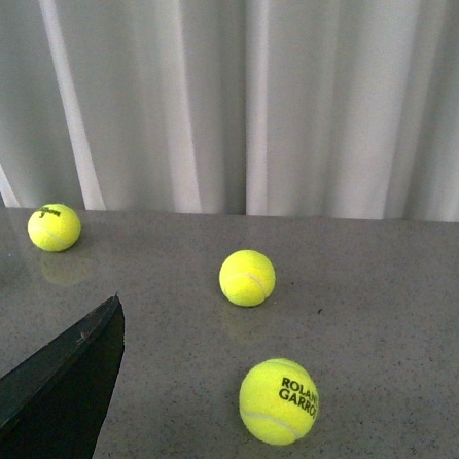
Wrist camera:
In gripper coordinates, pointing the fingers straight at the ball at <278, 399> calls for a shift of 11 mm to the right and 218 mm down.
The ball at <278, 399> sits 256 mm from the gripper's fingertips.
